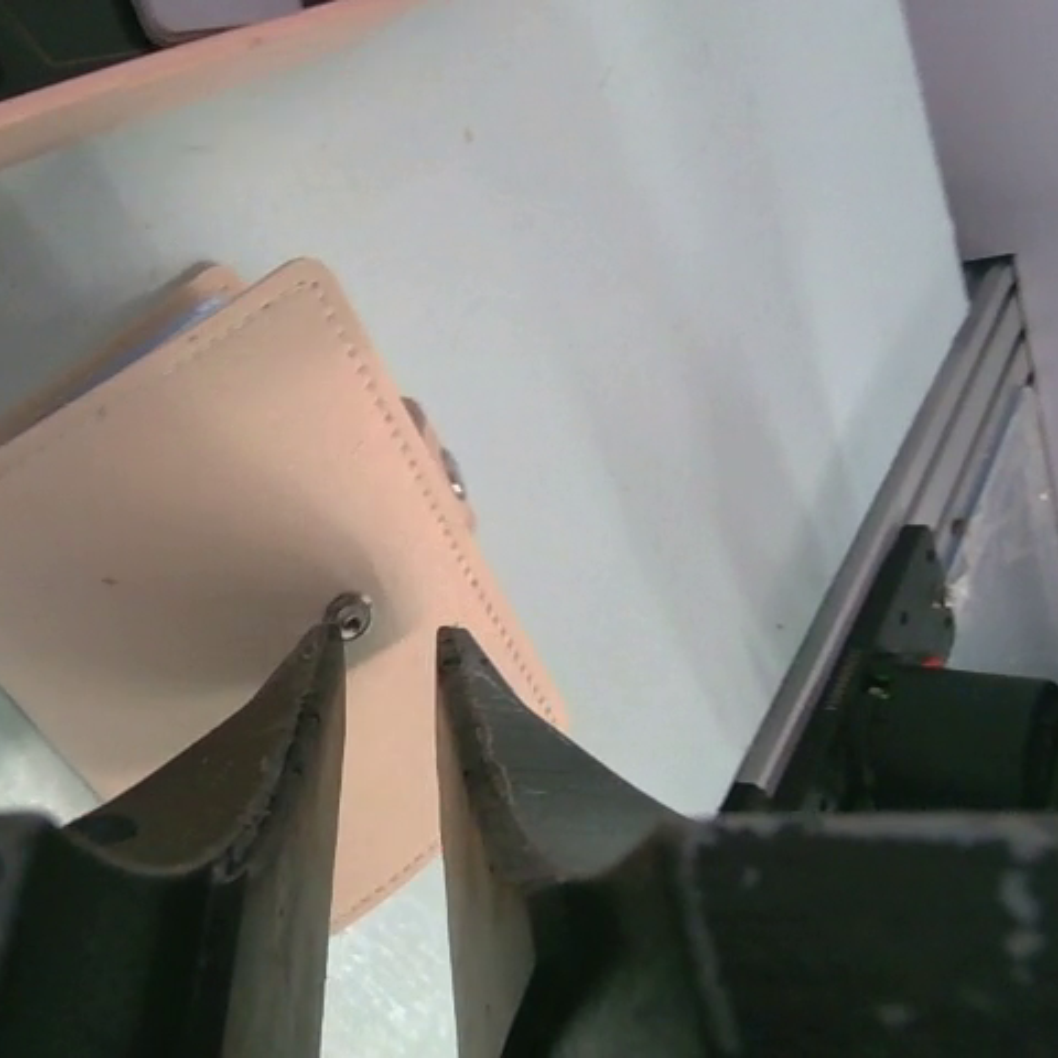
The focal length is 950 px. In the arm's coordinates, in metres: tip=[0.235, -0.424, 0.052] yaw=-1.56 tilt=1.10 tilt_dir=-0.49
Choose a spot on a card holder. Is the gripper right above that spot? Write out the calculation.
Card holder: pixel (135, 538)
Where the gripper would land: (232, 629)
Gap right in the picture ~ -0.036 m
Gap up in the picture ~ 0.017 m
Picture right, in the arm's axes = (cos(yaw), sin(yaw)) = (cos(-1.56), sin(-1.56)) = (0.011, -1.000)
Picture up, in the arm's axes = (-sin(yaw), cos(yaw)) = (1.000, 0.011)
Move = gap right * picture right + gap up * picture up = -0.036 * (0.011, -1.000) + 0.017 * (1.000, 0.011) = (0.017, 0.036) m
Goal = tip + move = (0.235, -0.424) + (0.017, 0.036) = (0.252, -0.388) m
Length of the move = sqrt(0.017**2 + 0.036**2) = 0.040 m
Lined up (within 0.02 m)? 0.040 >= 0.02, so no
